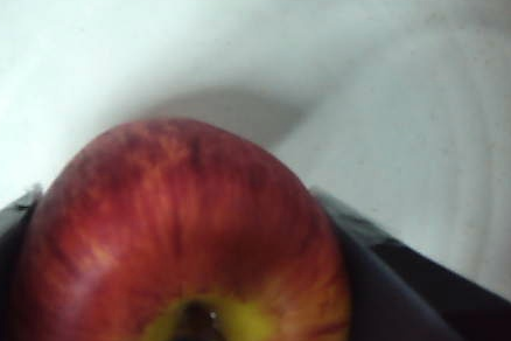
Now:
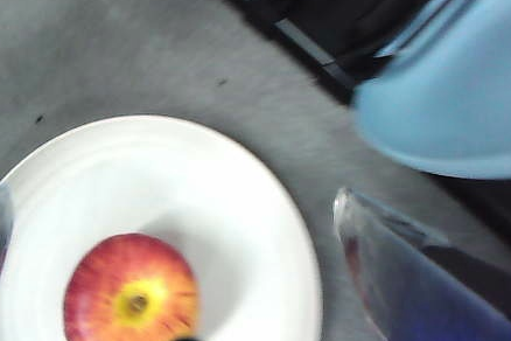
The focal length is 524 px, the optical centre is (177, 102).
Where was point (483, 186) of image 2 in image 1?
out of view
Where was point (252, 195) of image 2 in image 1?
[461, 28]
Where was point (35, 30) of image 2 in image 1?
out of view
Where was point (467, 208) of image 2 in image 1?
out of view
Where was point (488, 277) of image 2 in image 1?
on the gripper
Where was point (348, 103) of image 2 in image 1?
out of view
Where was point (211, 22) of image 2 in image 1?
out of view
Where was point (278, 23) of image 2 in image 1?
out of view
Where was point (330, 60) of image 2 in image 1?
out of view
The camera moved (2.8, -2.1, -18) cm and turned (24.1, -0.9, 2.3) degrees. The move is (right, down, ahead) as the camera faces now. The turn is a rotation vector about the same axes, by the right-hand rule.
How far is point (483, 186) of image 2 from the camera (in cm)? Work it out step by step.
Match in image 1: out of view, so can't triangulate
Estimated depth ~ 30.9 cm
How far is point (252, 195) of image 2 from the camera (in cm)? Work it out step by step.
Match in image 1: (461, 28)
Lens distortion: small
Corrected for the turn = (461, 28) rotated by (-24.1, 0.9, -2.3) degrees = (481, 241)
Shift in x = 481 - 252 = 229 px
Pixels from centre = 481 - 177 = 304 px
Depth = (focal length * move right - pixels from centre * move ahead) / shift = (524 * 2.8 - 304 * (-18)) / 229 = (1467.2 - (-5472)) / 229 = 6939.2 / 229 = 30.3 cm
